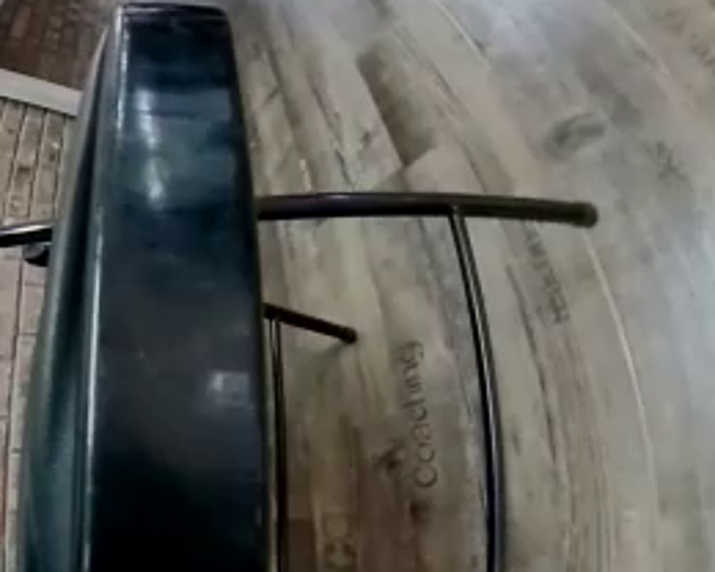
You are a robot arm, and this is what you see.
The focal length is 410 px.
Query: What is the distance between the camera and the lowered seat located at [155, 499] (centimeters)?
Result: approx. 8cm
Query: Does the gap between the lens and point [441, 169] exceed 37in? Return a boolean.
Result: false
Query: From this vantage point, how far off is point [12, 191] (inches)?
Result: approx. 29in
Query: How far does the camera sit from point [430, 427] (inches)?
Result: approx. 23in
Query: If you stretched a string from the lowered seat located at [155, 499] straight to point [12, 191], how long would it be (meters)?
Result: approx. 1.02m
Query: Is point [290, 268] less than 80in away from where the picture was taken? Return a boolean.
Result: true
